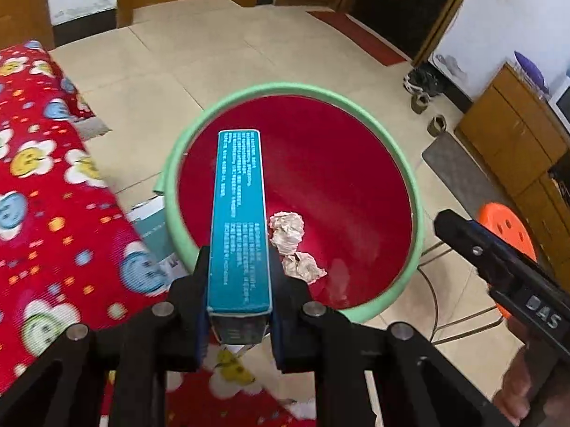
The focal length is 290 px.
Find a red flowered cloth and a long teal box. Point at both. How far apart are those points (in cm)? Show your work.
Red flowered cloth: at (4, 209), depth ≈ 14.3 cm
Long teal box: at (239, 218), depth ≈ 10.2 cm
Difference across the image ≈ 16.0 cm
Depth difference = 14.3 − 10.2 = 4.1 cm
Straight-line distance = √(difference across the image² + depth difference²) = √(16.0² + 4.1²) = 16.5 cm
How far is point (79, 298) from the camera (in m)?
0.13
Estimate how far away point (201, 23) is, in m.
1.46
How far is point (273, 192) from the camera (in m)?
0.43
